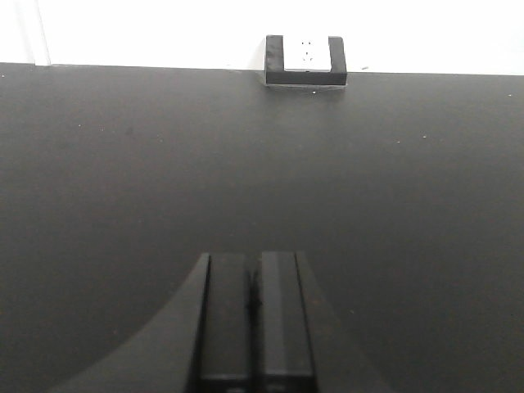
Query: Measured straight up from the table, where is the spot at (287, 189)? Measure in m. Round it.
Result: About 0.00 metres
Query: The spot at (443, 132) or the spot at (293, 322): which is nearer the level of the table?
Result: The spot at (443, 132)
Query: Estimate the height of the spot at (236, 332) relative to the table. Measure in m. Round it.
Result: About 0.16 metres
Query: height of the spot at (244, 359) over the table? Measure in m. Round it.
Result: About 0.17 metres
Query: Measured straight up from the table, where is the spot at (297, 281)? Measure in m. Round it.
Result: About 0.16 metres
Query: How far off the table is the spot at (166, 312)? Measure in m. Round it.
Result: About 0.17 metres
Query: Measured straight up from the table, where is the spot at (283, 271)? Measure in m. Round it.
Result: About 0.16 metres
